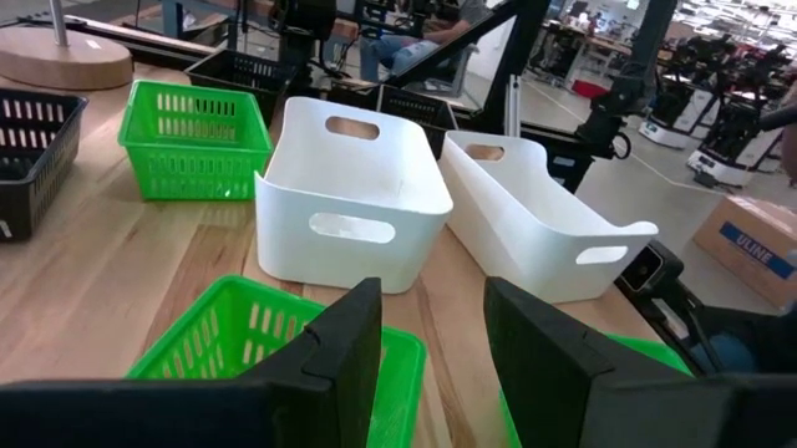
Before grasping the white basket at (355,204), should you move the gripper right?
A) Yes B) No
B
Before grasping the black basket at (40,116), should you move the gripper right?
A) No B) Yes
A
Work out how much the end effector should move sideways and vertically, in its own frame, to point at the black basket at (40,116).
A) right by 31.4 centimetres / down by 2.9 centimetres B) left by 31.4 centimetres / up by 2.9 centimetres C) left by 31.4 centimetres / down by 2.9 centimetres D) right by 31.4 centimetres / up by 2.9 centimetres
B
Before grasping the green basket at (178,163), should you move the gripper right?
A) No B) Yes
A
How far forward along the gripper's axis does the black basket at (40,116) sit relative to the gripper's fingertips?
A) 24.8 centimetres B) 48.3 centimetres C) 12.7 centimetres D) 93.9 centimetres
A
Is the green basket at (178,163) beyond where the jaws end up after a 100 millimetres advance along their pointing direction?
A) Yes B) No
A
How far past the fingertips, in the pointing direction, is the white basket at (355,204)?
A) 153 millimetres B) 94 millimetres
A
